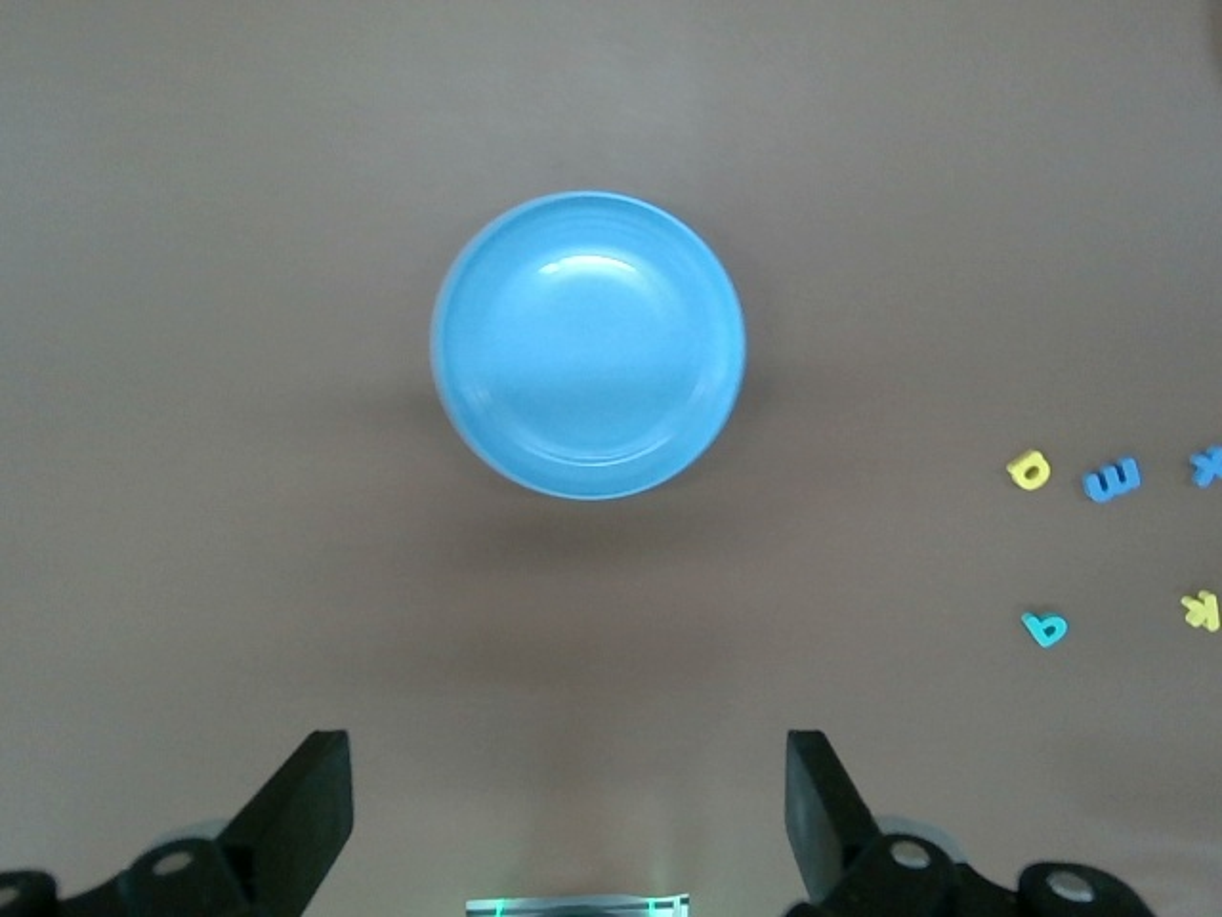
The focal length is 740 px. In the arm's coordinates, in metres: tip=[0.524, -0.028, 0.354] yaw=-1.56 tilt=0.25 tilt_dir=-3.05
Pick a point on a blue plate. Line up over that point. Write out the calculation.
Blue plate: at (592, 342)
Going straight down, the gripper lands at: (589, 388)
Error right in the image ~ 0.003 m
Error up in the image ~ 0.030 m
Image right, in the arm's axes = (cos(yaw), sin(yaw)) = (cos(-1.56), sin(-1.56)) = (0.011, -1.000)
Image up, in the arm's axes = (-sin(yaw), cos(yaw)) = (1.000, 0.011)
Move = error right * image right + error up * image up = 0.003 * (0.011, -1.000) + 0.030 * (1.000, 0.011) = (0.030, -0.003) m
Target = tip + move = (0.524, -0.028) + (0.030, -0.003) = (0.554, -0.031) m
Distance to move = sqrt(0.030**2 + (-0.003)**2) = 0.030 m
Lined up before the move (within 0.02 m)? 0.030 >= 0.02, so no
